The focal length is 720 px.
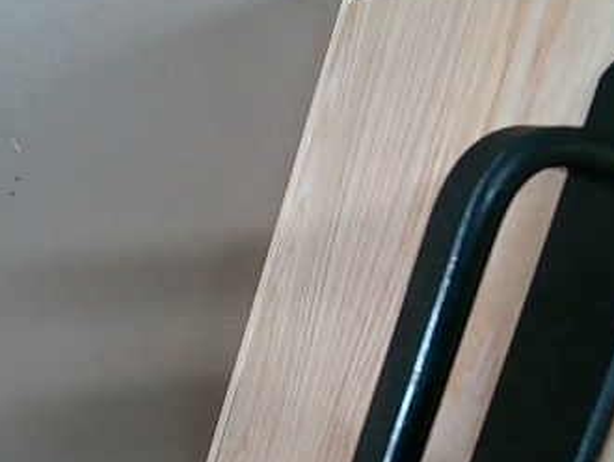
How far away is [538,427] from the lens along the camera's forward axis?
153mm

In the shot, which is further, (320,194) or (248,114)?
(248,114)

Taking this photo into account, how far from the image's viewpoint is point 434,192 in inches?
9.31

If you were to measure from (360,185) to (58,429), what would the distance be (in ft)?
0.686

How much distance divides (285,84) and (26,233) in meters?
0.151

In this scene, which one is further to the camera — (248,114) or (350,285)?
(248,114)

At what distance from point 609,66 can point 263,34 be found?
22.1cm

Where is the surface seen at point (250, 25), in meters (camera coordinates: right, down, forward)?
(-0.029, -0.101, 0.364)

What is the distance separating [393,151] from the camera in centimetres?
27.3

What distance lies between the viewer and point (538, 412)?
15.4cm

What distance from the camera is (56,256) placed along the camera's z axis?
0.351 metres

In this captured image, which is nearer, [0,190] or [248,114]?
[0,190]

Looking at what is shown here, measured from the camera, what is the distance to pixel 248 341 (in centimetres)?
38.3

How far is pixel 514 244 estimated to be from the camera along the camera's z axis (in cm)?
17.8

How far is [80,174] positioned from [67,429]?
13.7 cm

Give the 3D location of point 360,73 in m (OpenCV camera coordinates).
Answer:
(0.022, -0.068, 0.327)

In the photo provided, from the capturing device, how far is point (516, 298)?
172 mm

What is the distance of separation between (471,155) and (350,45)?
0.741 feet

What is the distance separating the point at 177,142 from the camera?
0.362 m

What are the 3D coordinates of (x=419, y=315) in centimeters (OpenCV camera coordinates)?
(1.9, 1.4, 12.5)

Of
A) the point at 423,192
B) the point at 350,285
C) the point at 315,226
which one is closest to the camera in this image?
the point at 423,192

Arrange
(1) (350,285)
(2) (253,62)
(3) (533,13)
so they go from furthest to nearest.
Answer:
(2) (253,62) → (1) (350,285) → (3) (533,13)

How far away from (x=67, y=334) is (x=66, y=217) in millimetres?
62
